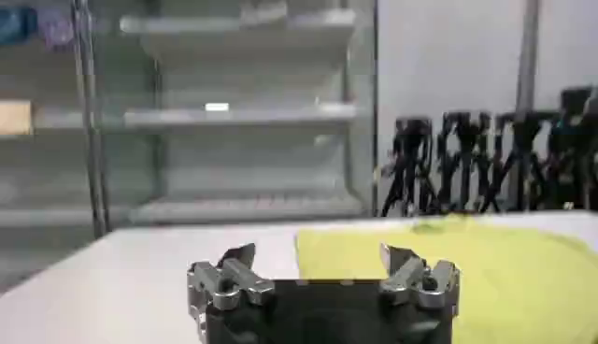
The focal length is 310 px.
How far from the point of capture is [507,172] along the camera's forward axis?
57.87 inches

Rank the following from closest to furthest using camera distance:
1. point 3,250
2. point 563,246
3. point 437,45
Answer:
point 563,246 < point 3,250 < point 437,45

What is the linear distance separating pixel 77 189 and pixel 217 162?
0.54 metres

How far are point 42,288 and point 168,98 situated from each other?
904 mm

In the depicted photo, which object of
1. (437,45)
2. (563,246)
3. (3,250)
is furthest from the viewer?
(437,45)

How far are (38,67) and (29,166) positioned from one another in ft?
1.24

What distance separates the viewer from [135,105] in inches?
45.87

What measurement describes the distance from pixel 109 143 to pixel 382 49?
1357 mm

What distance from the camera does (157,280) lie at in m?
0.39

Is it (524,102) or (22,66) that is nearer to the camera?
(22,66)

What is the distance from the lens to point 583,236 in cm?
50.0

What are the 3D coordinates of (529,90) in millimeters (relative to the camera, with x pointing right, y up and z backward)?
(1291, 483, -1721)

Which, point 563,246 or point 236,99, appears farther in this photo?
point 236,99

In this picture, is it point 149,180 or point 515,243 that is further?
point 149,180

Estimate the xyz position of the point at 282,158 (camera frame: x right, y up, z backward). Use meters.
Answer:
(-0.071, 0.072, -1.265)

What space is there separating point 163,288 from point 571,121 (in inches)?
66.23

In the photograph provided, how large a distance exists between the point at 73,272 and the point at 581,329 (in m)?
0.59

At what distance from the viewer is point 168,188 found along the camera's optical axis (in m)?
1.23

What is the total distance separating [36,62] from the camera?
1052 mm

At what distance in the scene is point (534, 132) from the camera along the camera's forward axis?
4.472ft

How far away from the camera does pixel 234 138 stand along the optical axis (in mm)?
1242

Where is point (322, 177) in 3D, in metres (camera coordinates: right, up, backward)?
(0.092, -0.005, -1.244)

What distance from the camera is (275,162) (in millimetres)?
1265
